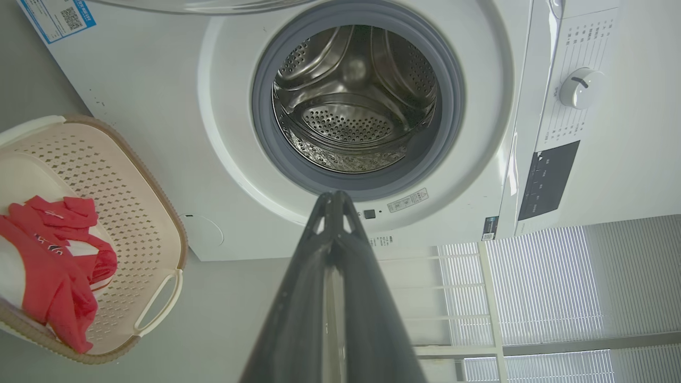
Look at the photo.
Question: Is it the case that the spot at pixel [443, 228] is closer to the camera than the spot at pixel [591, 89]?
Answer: No

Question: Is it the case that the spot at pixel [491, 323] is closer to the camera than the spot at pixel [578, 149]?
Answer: No

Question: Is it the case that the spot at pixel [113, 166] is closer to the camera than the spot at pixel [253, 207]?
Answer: Yes

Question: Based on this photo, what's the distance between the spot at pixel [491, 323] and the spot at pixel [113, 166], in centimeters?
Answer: 190.2 cm

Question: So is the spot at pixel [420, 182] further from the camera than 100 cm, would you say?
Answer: No

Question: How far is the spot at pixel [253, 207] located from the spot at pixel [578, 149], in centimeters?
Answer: 61.7 cm

